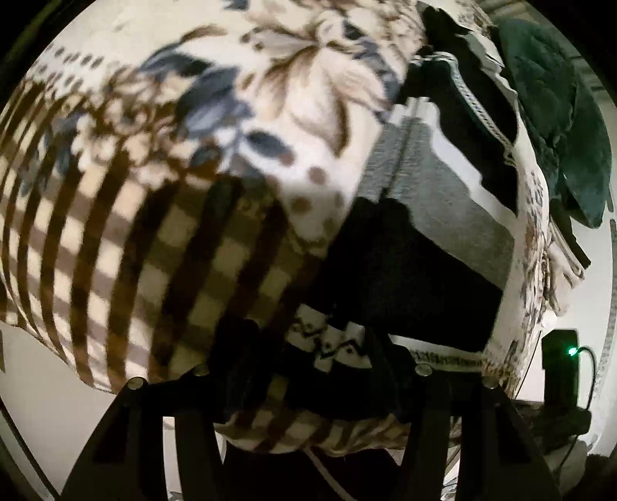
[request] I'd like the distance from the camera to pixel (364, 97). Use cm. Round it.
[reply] ~18 centimeters.
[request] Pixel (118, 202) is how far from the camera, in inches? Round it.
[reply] ~5 inches.
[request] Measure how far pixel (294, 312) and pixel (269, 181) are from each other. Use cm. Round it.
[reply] ~10 centimeters.
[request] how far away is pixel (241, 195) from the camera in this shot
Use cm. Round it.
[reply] ~15 centimeters.
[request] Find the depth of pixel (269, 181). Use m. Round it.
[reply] ~0.16 meters.
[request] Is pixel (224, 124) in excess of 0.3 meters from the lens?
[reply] No.
